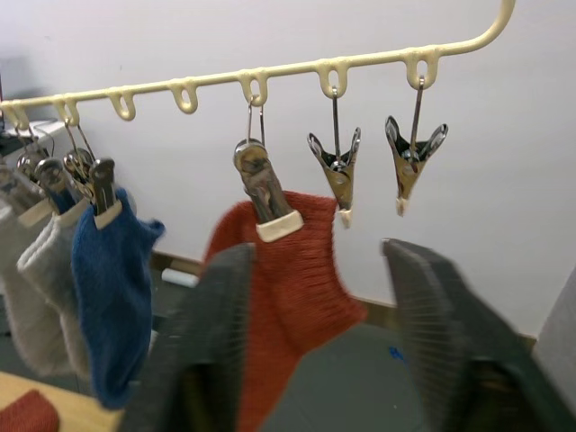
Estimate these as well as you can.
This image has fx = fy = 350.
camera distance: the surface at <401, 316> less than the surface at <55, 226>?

yep

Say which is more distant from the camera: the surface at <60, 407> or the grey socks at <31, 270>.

the surface at <60, 407>

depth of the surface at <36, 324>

260mm

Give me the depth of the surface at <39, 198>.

242mm

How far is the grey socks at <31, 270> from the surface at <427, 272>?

241mm

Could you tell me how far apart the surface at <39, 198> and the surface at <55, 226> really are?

28mm

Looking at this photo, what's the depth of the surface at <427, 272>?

78mm

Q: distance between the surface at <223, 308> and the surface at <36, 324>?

266mm

